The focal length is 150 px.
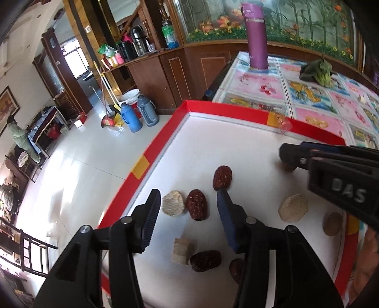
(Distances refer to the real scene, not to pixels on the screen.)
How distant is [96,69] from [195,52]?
131.7cm

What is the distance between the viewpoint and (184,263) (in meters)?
0.09

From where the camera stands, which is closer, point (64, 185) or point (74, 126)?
point (64, 185)

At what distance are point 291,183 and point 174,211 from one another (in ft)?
0.43

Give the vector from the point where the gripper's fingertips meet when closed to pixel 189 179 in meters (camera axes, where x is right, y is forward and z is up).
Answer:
(0.002, 0.031, 0.009)

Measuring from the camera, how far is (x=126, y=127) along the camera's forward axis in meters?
1.73

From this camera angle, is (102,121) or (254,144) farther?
(102,121)

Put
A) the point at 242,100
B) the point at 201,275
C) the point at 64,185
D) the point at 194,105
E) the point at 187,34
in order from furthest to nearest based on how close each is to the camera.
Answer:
the point at 64,185
the point at 187,34
the point at 242,100
the point at 194,105
the point at 201,275

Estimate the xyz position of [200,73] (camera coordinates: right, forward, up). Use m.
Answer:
(0.124, 1.251, 0.799)

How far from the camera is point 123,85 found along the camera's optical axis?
1.67 meters

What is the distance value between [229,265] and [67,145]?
9.775ft

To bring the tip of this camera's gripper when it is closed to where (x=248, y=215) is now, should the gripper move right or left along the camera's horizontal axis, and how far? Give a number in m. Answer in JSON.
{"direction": "right", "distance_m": 0.058}

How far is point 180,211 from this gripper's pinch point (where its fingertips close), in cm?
1.8

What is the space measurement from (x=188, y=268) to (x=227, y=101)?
259 mm

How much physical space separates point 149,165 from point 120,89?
1.93 meters

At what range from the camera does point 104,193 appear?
115.1cm

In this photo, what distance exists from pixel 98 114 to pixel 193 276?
302.3 centimetres

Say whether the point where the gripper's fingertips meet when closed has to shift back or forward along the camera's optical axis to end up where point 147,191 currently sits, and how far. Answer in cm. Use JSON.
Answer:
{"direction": "forward", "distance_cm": 3.1}

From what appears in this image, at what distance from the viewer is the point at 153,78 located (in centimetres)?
128.6

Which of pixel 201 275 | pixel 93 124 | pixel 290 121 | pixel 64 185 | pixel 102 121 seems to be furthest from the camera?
pixel 93 124

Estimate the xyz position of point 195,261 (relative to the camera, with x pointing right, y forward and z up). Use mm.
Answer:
(6, 93, -83)

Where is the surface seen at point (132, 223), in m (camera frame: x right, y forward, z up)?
(-0.032, 0.073, -0.039)

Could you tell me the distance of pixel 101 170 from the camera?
4.441 ft

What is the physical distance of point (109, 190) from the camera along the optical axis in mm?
1162

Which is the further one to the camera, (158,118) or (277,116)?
(158,118)

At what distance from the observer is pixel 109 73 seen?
56.04 inches

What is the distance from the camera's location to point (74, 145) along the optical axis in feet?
6.25
